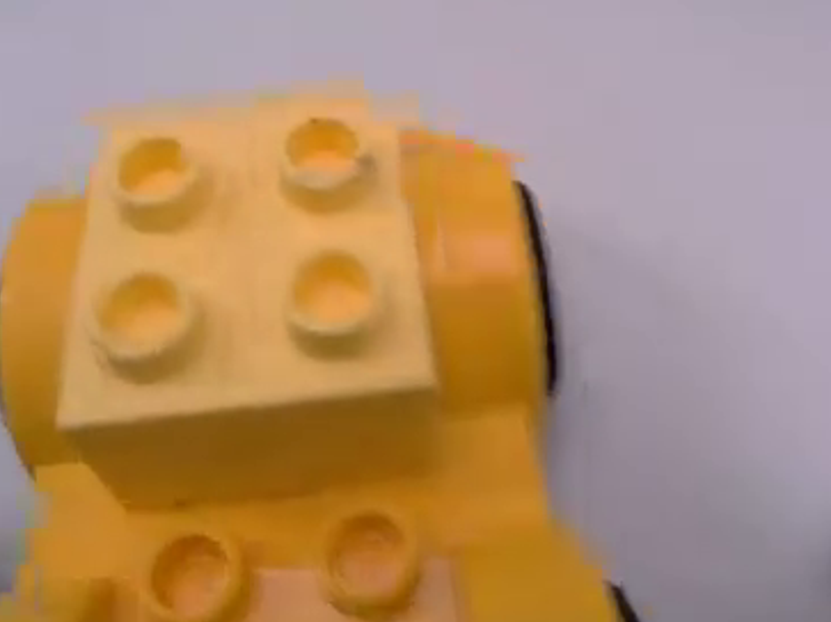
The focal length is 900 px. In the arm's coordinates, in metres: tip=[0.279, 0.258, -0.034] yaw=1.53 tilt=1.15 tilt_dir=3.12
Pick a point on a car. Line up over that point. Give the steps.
Car: at (470, 440)
Going straight down, the gripper lands at: (409, 538)
Gap right in the image ≈ 0.007 m
Gap up in the image ≈ 0.004 m
Image right, in the arm's axes = (cos(yaw), sin(yaw)) = (cos(1.53), sin(1.53)) = (0.041, 0.999)
Image up, in the arm's axes = (-sin(yaw), cos(yaw)) = (-0.999, 0.041)
Move = gap right · image right + gap up · image up = 0.007 · (0.041, 0.999) + 0.004 · (-0.999, 0.041) = (-0.004, 0.007) m
Goal = tip + move = (0.279, 0.258) + (-0.004, 0.007) = (0.275, 0.265) m
Length of the move = √((-0.004)² + 0.007²) = 0.008 m
Already lined up (within 0.02 m)? 0.008 < 0.02, so yes
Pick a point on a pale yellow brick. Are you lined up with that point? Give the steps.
Pale yellow brick: at (268, 264)
Going straight down, the gripper lands at: (409, 538)
Gap right in the image ≈ -0.011 m
Gap up in the image ≈ 0.014 m
Image right, in the arm's axes = (cos(yaw), sin(yaw)) = (cos(1.53), sin(1.53)) = (0.041, 0.999)
Image up, in the arm's axes = (-sin(yaw), cos(yaw)) = (-0.999, 0.041)
Move = gap right · image right + gap up · image up = -0.011 · (0.041, 0.999) + 0.014 · (-0.999, 0.041) = (-0.014, -0.010) m
Goal = tip + move = (0.279, 0.258) + (-0.014, -0.010) = (0.265, 0.248) m
Length of the move = √((-0.014)² + (-0.010)²) = 0.017 m
Lined up (within 0.02 m)? 0.017 < 0.02, so yes
